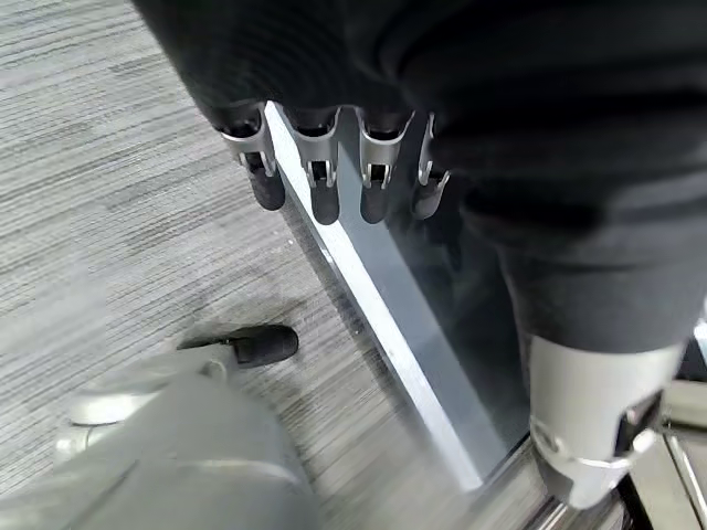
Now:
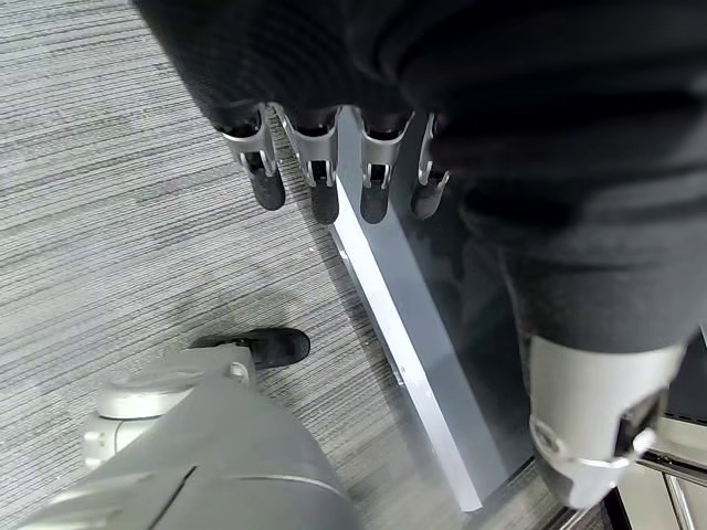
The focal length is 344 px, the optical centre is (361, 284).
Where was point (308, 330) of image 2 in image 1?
[295, 325]
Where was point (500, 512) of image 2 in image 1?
[505, 490]
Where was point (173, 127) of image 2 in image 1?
[136, 129]
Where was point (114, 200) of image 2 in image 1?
[83, 209]
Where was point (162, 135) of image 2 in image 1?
[125, 138]
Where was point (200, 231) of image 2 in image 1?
[174, 233]
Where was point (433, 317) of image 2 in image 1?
[418, 300]
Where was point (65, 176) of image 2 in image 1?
[31, 189]
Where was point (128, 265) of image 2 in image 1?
[104, 274]
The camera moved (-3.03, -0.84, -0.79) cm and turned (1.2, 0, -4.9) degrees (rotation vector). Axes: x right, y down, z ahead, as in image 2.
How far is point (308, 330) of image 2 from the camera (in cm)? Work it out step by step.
In image 1: (295, 325)
Lens distortion: small
Without the rotation = (295, 325) rotated by (-1.2, 0, 4.9) degrees = (291, 327)
Shift in x = 291 - 308 = -17 px
Pixels from centre = 291 - 361 = -70 px
Depth = (focal length * move right - pixels from centre * move ahead) / shift = (344 * (-3.03) - (-70) * (-0.79)) / (-17) = (-1042.32 - 55.3) / (-17) = -1097.62 / (-17) = 64.6 cm
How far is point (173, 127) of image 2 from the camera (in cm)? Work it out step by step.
In image 1: (136, 129)
Lens distortion: small
Without the rotation = (136, 129) rotated by (-1.2, 0, 4.9) degrees = (152, 119)
Shift in x = 152 - 173 = -21 px
Pixels from centre = 152 - 361 = -209 px
Depth = (focal length * move right - pixels from centre * move ahead) / shift = (344 * (-3.03) - (-209) * (-0.79)) / (-21) = (-1042.32 - 165.11) / (-21) = -1207.43 / (-21) = 57.5 cm
